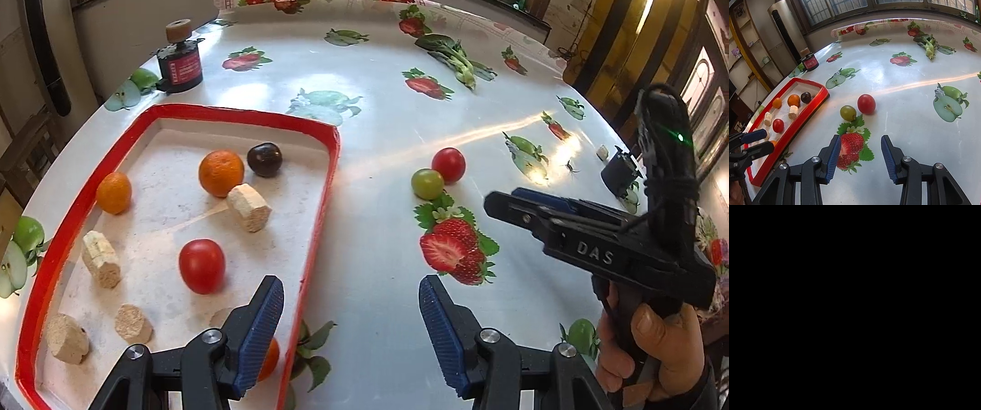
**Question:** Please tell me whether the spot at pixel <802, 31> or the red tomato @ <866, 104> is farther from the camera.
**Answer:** The spot at pixel <802, 31>, I'd say.

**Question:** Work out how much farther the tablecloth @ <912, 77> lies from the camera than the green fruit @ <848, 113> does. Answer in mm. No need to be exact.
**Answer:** The tablecloth @ <912, 77> is 38 mm farther back.

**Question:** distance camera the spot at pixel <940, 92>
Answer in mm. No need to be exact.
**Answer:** Close to 170 mm.

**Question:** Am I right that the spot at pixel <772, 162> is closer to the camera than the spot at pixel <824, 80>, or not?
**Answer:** Yes.

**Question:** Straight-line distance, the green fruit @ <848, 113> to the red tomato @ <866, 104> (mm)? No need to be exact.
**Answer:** Best guess: 32 mm.

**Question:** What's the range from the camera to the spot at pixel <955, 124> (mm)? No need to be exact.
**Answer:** Maybe 122 mm.

